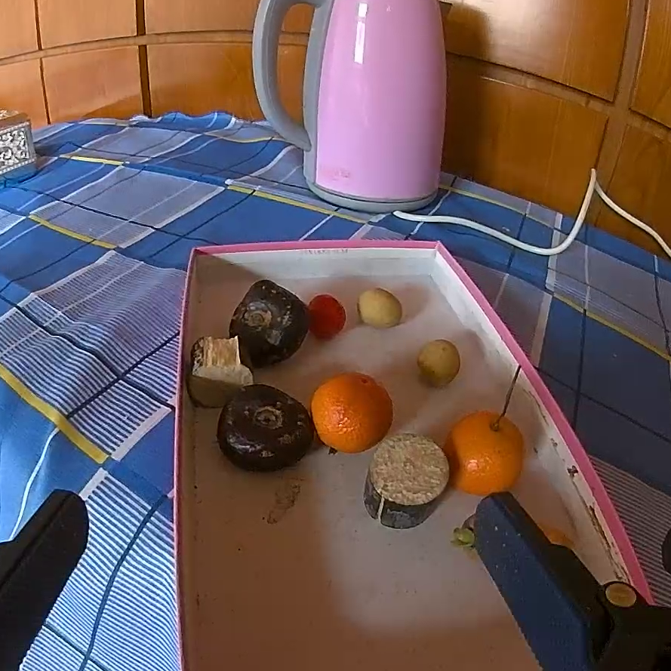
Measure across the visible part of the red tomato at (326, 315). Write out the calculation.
Physical span ~ 2.8 cm
Edge pixels: (326, 293), (326, 340)
Apparent span = 340 - 293 = 47 px
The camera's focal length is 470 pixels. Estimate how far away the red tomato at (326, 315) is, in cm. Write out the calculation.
Distance from the camera = focal length * physical span / apparent span = 470 * 2.8 / 47 = 28.0 cm
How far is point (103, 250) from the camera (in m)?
0.387
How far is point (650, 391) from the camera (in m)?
0.267
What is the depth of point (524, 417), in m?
0.233
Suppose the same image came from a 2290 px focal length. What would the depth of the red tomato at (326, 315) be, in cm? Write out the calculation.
Distance from the camera = focal length * physical span / apparent span = 2290 * 2.8 / 47 = 136.4 cm
